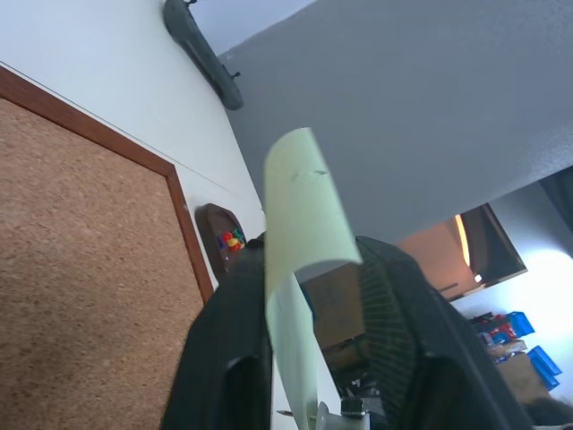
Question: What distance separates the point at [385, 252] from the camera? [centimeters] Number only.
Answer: 7.7

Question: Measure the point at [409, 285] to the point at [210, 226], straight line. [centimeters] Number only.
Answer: 27.7

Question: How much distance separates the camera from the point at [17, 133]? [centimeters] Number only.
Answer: 15.8

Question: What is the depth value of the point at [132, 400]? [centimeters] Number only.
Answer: 15.2

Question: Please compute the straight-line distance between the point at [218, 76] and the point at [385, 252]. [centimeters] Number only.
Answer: 64.6

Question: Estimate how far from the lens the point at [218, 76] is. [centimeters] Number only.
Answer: 64.5

